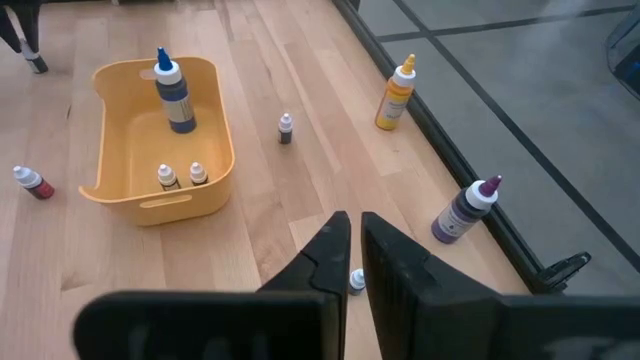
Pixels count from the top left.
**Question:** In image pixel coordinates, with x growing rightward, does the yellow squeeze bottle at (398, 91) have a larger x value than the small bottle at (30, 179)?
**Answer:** Yes

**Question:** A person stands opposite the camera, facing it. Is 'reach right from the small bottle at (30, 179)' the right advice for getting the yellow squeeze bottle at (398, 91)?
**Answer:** No

